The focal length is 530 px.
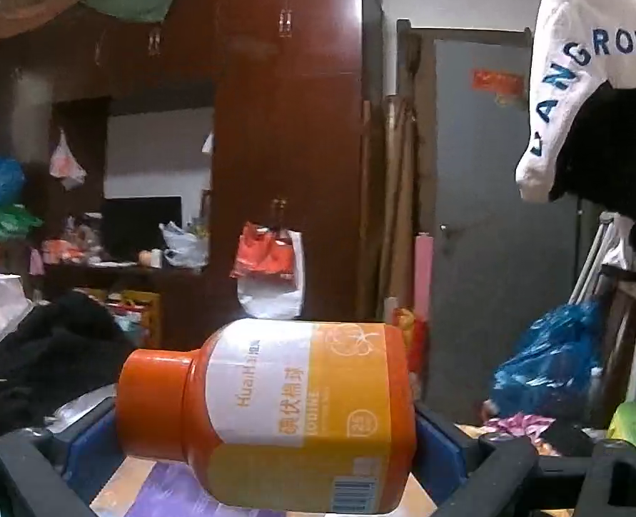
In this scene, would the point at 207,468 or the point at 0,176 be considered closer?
the point at 207,468

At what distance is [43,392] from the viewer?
1114mm

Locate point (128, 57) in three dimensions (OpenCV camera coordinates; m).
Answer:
(-1.036, -1.142, 2.716)

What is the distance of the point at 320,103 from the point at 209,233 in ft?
2.750

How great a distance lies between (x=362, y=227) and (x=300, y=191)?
335mm

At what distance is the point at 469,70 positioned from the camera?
8.218ft

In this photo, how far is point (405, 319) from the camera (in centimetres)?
254.9

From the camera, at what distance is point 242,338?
128 millimetres

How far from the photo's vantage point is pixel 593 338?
1508 mm

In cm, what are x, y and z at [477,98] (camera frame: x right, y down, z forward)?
(80.0, -79.3, 250.1)

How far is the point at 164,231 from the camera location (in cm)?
281.9

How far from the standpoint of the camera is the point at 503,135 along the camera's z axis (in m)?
2.482

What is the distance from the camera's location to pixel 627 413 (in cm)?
104.4

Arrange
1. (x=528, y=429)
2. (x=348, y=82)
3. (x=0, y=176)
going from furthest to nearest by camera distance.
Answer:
(x=0, y=176) > (x=348, y=82) > (x=528, y=429)

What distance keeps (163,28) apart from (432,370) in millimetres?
2299

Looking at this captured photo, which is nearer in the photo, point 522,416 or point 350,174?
point 522,416

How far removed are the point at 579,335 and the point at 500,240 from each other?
41.62 inches

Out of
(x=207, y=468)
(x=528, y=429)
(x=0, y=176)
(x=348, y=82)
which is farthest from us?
(x=0, y=176)

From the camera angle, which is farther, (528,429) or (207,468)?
(528,429)

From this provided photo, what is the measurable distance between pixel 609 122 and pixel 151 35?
7.919 ft

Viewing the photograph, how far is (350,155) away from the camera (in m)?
2.411

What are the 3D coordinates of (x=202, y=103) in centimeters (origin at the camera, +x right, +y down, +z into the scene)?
(-65.2, -89.6, 294.1)

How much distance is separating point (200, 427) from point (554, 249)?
2.636 metres
